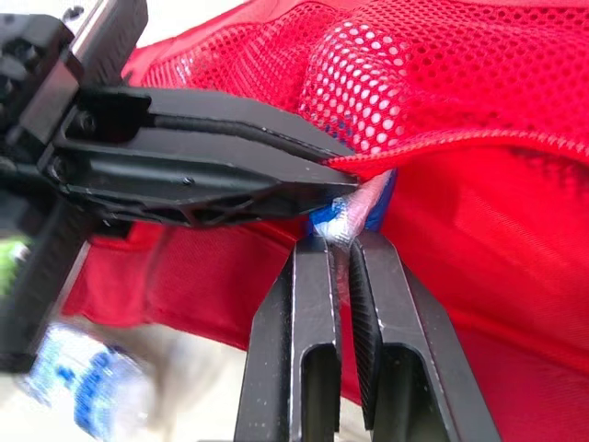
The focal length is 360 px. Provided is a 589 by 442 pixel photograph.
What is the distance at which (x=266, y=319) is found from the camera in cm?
6.5

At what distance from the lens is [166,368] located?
0.545 ft

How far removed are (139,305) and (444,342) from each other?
14.7cm

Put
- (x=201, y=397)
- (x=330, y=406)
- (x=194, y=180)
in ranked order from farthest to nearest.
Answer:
(x=201, y=397) → (x=194, y=180) → (x=330, y=406)

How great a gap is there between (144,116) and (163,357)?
119mm

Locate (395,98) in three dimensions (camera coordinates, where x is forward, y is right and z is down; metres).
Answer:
(0.105, 0.029, -0.036)

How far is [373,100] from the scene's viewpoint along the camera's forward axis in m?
0.107

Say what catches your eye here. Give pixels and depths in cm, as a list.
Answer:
- packet (350,215): 8.7 cm

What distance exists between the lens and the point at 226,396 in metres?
0.153

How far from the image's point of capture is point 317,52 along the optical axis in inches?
5.01

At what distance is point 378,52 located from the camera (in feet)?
0.378

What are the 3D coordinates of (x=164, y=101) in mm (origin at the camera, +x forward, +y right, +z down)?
(95, -35, -31)

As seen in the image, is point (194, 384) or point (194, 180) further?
point (194, 384)

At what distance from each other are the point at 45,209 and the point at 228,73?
0.089 metres

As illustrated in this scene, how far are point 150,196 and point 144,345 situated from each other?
11.9 cm

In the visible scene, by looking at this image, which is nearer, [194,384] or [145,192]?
[145,192]

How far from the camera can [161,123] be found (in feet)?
0.310

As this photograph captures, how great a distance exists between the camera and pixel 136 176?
8.8 cm
